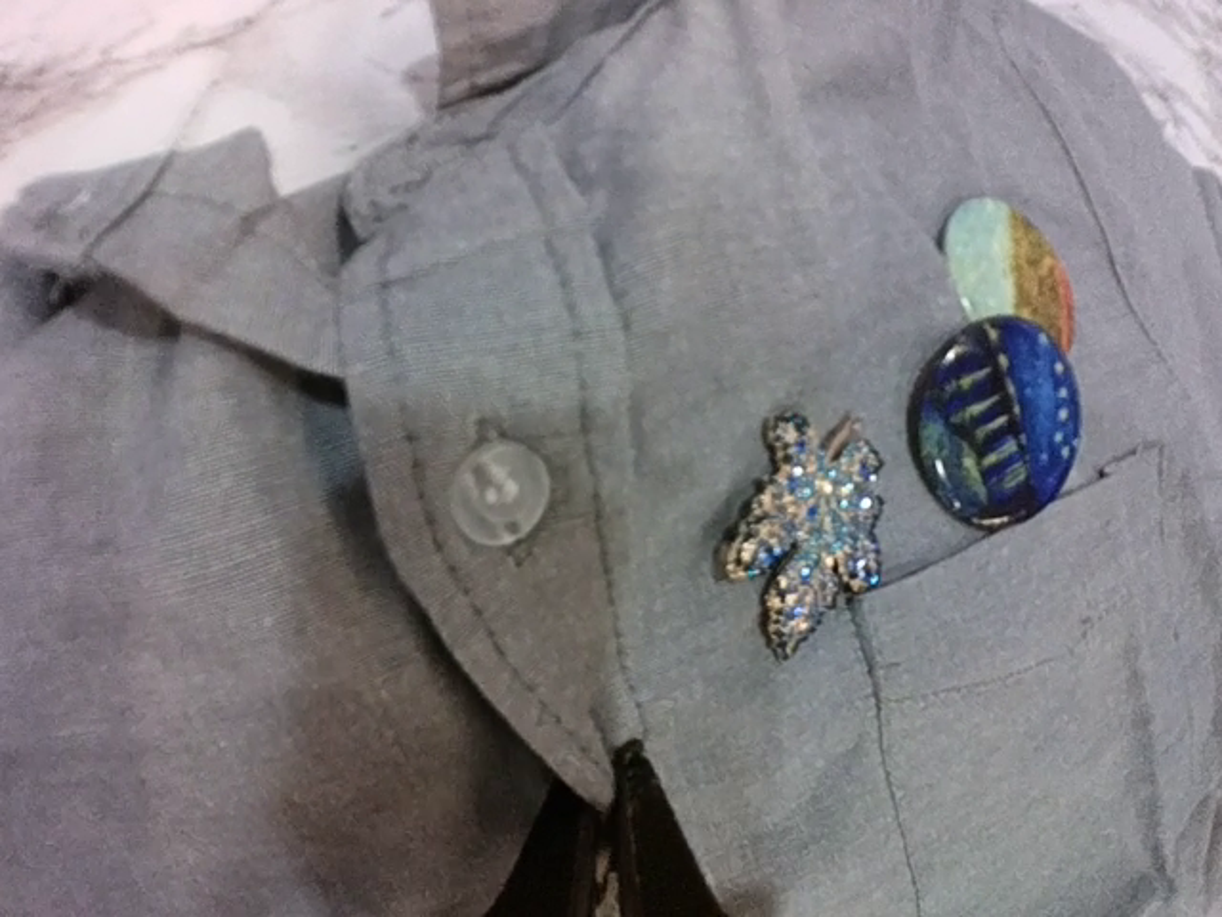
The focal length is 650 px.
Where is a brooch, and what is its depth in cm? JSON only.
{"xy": [804, 533], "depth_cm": 10.2}
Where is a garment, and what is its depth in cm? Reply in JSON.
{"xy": [287, 698], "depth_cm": 8.2}
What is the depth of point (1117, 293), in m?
0.142
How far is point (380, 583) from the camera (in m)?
0.088
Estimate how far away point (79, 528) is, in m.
0.080
